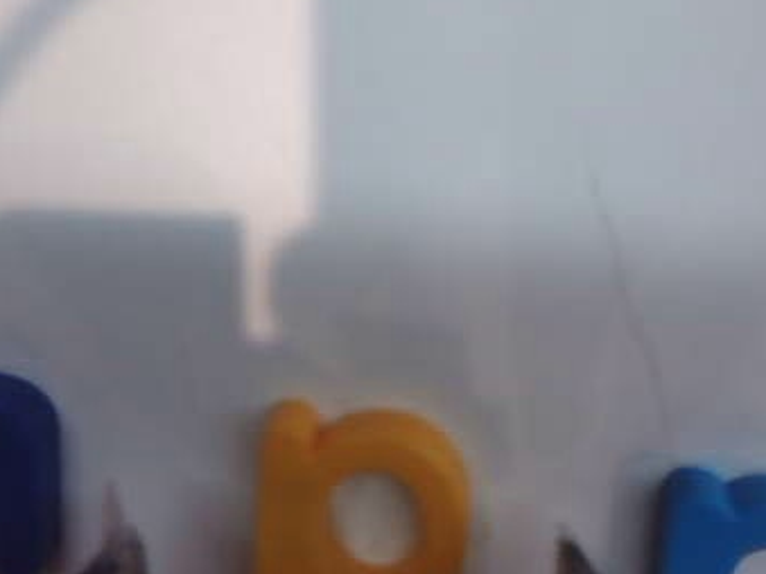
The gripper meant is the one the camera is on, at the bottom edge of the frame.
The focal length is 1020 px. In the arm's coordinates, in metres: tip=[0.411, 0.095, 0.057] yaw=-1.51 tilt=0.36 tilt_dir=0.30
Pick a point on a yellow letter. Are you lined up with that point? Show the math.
Yellow letter: at (303, 568)
Going straight down, the gripper lands at: (367, 489)
Error right in the picture ≈ -0.007 m
Error up in the picture ≈ -0.011 m
Picture right, in the arm's axes = (cos(yaw), sin(yaw)) = (cos(-1.51), sin(-1.51)) = (0.061, -0.998)
Picture up, in the arm's axes = (-sin(yaw), cos(yaw)) = (0.998, 0.061)
Move = error right * picture right + error up * picture up = -0.007 * (0.061, -0.998) + (-0.011) * (0.998, 0.061) = (-0.011, 0.006) m
New position = tip + move = (0.411, 0.095) + (-0.011, 0.006) = (0.400, 0.101) m
Length of the move = sqrt((-0.011)^2 + 0.006^2) = 0.013 m
Lined up (within 0.02 m)? 0.013 < 0.02, so yes
